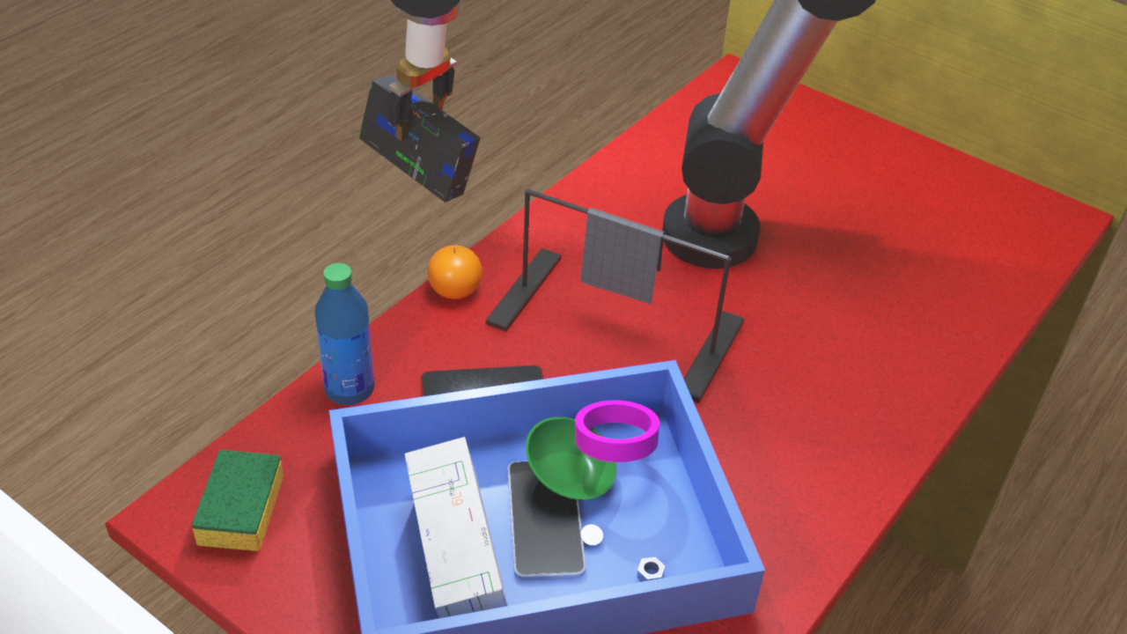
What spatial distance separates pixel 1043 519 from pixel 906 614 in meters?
0.40

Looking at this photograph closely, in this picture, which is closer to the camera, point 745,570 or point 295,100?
point 745,570

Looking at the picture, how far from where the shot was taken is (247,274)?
297.4 centimetres

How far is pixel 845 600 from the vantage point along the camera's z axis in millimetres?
2384

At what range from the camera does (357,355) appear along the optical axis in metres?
1.45

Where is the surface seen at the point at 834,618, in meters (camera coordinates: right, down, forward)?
(0.505, 0.562, 2.355)

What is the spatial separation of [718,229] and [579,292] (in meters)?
0.21

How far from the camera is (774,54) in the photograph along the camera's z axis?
1.50 m

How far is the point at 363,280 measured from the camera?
9.766ft

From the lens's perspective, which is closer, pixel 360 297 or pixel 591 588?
pixel 591 588

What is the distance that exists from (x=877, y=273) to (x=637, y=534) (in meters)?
0.57

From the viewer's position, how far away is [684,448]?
1.44m

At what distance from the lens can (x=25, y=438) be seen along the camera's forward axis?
2583 millimetres

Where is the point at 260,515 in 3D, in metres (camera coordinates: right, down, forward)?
(-0.320, 0.209, 1.331)

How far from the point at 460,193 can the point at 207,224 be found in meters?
1.56

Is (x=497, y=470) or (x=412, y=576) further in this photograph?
(x=497, y=470)

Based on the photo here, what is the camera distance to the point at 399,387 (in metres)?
1.52
